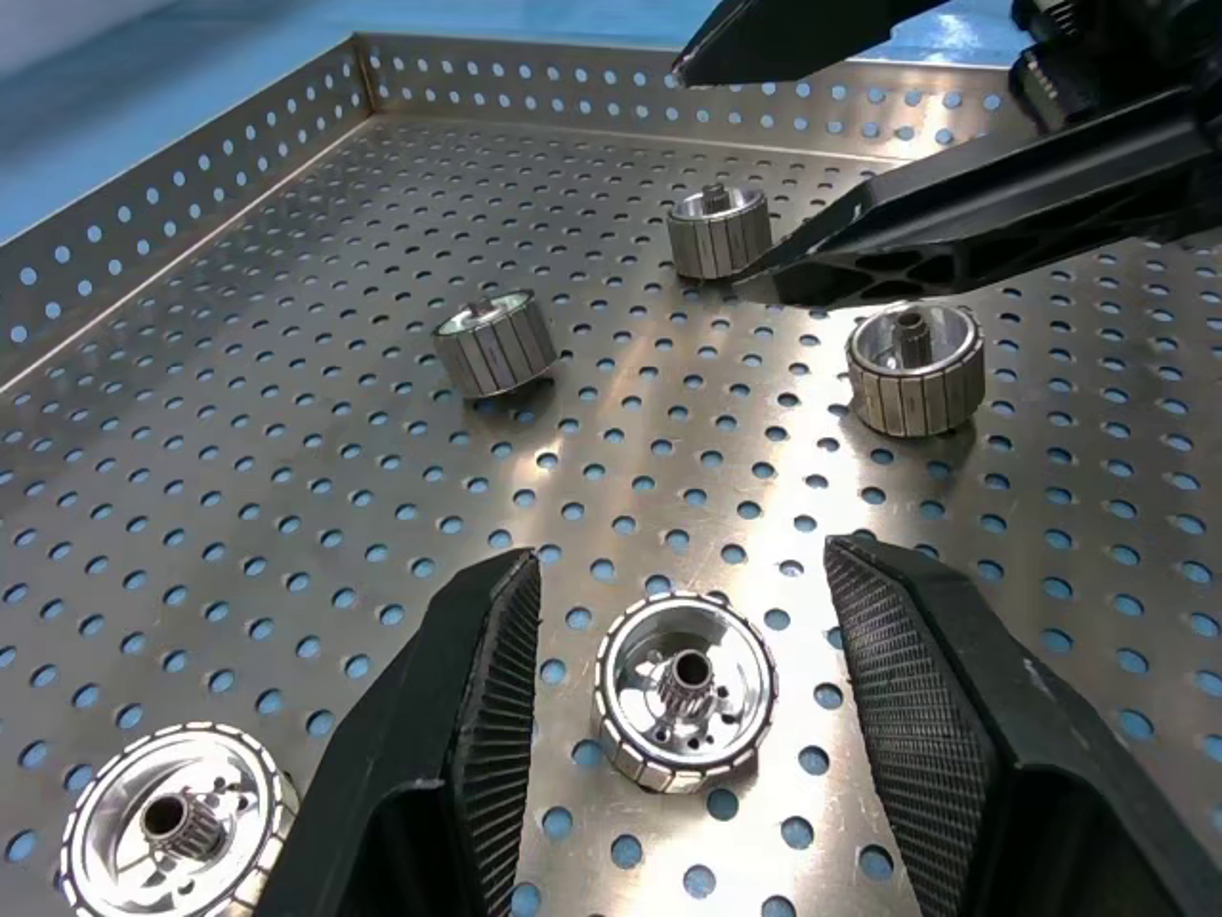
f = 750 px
Could you tell me whether the grooved metal roller located at (718, 228) would fit into a gap 0.08m wide? (Y/N)
Y.

How far back from the lens is the grooved metal roller located at (718, 228)?
Around 0.264m.

